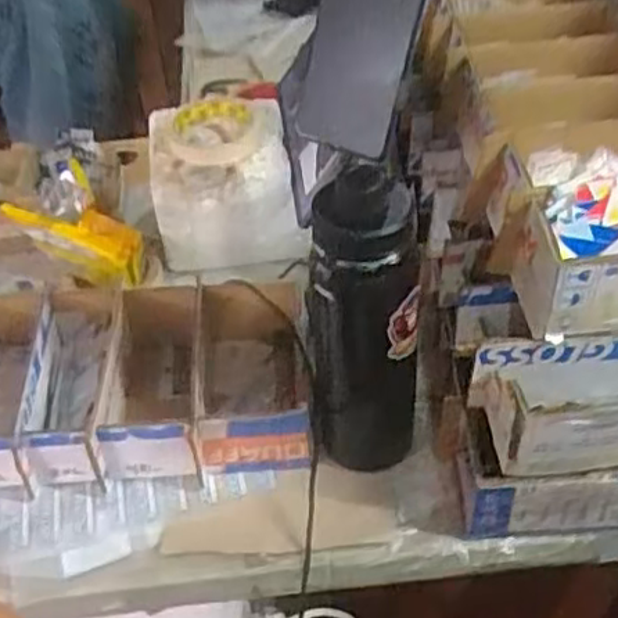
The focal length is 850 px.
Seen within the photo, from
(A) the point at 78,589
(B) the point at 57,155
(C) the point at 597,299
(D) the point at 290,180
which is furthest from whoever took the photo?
(B) the point at 57,155

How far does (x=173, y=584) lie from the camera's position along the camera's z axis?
2.159ft

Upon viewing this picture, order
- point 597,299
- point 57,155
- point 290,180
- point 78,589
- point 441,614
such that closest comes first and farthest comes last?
point 597,299
point 78,589
point 290,180
point 57,155
point 441,614

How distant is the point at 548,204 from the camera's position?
574mm

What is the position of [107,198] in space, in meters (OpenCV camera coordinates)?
(-0.225, -0.124, 0.974)

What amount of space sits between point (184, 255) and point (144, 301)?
106mm

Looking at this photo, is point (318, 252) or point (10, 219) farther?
point (10, 219)

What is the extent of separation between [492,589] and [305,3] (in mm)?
948

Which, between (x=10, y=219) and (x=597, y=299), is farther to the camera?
(x=10, y=219)

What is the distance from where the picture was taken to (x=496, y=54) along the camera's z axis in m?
0.738

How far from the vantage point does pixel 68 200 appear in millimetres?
899

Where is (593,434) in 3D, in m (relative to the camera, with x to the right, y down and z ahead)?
(0.194, 0.086, 0.567)

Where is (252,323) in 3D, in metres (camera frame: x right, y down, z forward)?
(-0.052, 0.014, 0.799)

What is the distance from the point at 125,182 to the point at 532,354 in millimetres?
595

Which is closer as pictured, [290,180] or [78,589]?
[78,589]

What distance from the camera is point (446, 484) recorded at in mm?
681

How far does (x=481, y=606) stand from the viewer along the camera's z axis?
1.359 metres

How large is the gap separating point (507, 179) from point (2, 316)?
0.471 meters

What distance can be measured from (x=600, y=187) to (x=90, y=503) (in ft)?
1.518

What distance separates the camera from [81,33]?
1.521 m

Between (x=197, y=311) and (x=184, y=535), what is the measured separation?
0.696ft

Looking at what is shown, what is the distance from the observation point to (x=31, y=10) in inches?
57.52

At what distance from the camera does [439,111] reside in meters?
0.782
